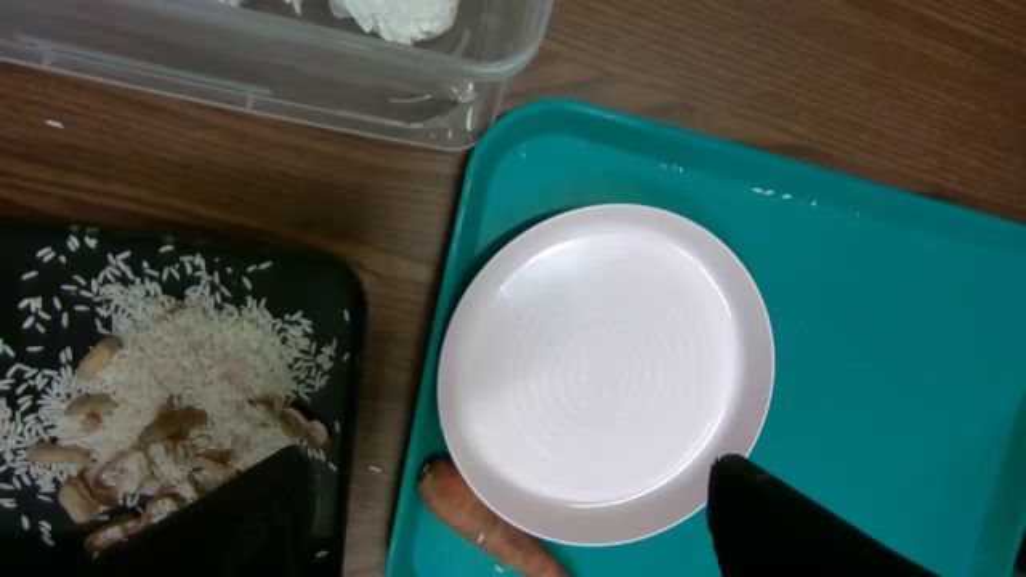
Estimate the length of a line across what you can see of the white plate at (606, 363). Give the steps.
Physical size ~ 18.6 cm
Opposite edges: (490, 506), (718, 241)
Apparent size = sqrt((718 - 490)**2 + (506 - 241)**2) = 350 px
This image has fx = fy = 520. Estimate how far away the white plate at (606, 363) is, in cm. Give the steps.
Distance from the camera = focal length * physical size / apparent size = 520 * 18.6 / 350 = 27.6 cm
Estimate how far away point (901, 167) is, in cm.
31.8
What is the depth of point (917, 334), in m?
0.331
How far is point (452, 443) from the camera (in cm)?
26.9
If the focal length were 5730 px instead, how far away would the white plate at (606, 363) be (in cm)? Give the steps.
Distance from the camera = focal length * physical size / apparent size = 5730 * 18.6 / 350 = 304.5 cm
